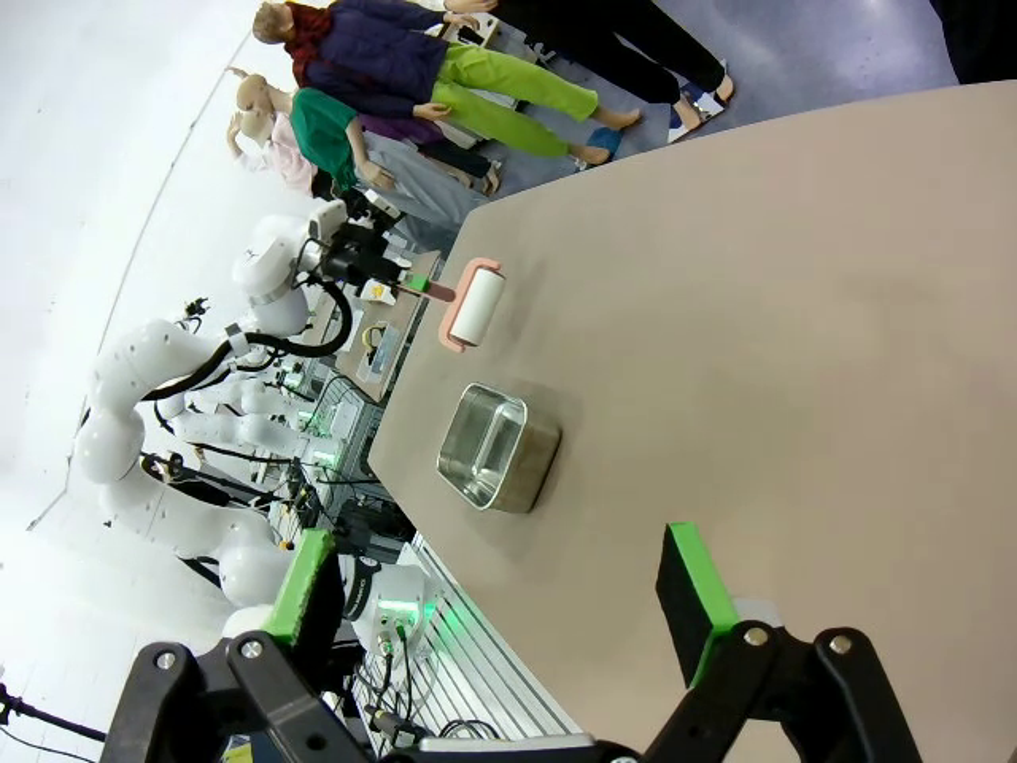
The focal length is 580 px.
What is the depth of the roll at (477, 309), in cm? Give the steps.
Actual size ~ 10.1 cm
Edges: (464, 341), (493, 272)
Size in the image = sqrt((493 - 464)**2 + (341 - 272)**2) = 75 px
Depth = focal length * actual size / size in the image = 580 * 10.1 / 75 = 78.1 cm
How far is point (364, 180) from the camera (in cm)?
229.2
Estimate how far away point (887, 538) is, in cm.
28.7
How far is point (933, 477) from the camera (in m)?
0.273
